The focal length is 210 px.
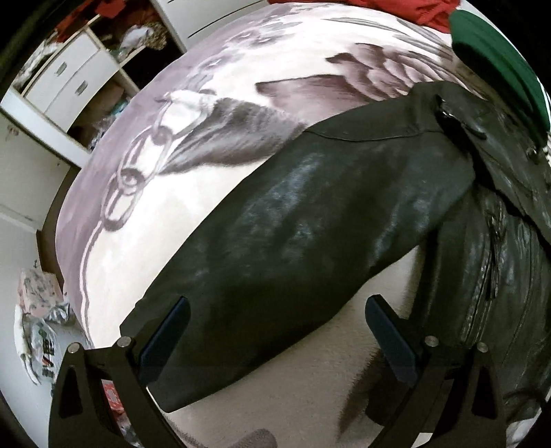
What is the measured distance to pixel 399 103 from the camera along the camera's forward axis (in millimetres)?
179

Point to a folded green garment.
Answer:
(495,51)

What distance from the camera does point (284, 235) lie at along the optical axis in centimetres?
15.5

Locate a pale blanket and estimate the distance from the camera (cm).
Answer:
(207, 166), 21.1 cm

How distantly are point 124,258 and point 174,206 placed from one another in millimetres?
99

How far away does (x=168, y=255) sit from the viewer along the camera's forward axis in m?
0.192

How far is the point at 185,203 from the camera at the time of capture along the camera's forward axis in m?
0.204

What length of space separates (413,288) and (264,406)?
0.159m

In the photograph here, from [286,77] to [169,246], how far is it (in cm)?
27.1

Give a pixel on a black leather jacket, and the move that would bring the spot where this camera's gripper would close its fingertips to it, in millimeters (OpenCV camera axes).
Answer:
[310, 224], offset (23, -44, 23)

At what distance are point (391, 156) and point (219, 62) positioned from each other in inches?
15.57

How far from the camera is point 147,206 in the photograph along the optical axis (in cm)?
21.8

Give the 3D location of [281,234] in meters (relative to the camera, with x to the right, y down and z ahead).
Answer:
(0.001, -0.002, 0.155)

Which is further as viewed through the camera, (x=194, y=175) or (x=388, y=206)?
(x=194, y=175)

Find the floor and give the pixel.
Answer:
[50, 244]

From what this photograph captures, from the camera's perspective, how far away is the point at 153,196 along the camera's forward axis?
220mm

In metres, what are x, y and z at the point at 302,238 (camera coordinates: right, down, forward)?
(0.016, 0.001, 0.152)

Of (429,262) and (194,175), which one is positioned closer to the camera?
(429,262)

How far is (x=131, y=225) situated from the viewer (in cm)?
21.7

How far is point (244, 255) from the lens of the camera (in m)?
0.155

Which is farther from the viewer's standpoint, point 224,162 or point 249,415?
point 224,162
